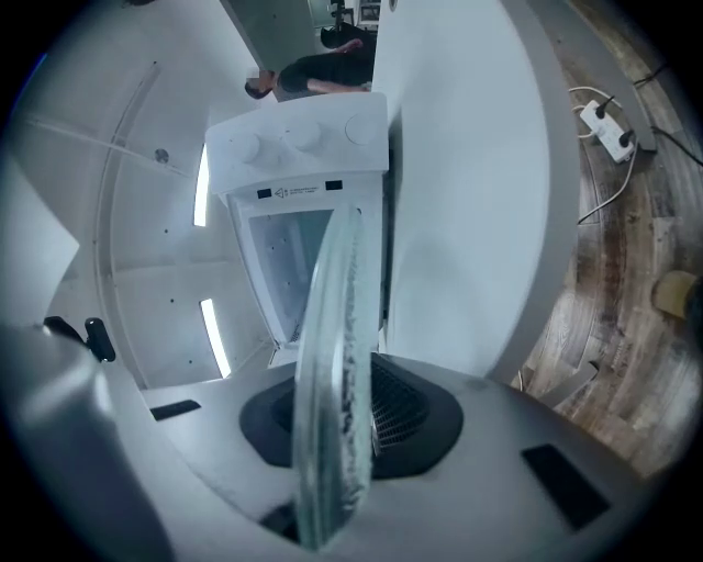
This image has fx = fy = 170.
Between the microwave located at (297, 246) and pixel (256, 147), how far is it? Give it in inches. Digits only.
12.8
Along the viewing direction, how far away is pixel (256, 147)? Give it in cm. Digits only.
14.9
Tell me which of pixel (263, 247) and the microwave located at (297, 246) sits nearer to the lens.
pixel (263, 247)
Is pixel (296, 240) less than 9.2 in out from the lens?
No.
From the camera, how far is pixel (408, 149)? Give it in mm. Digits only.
147
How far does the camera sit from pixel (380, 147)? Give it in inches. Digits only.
6.1
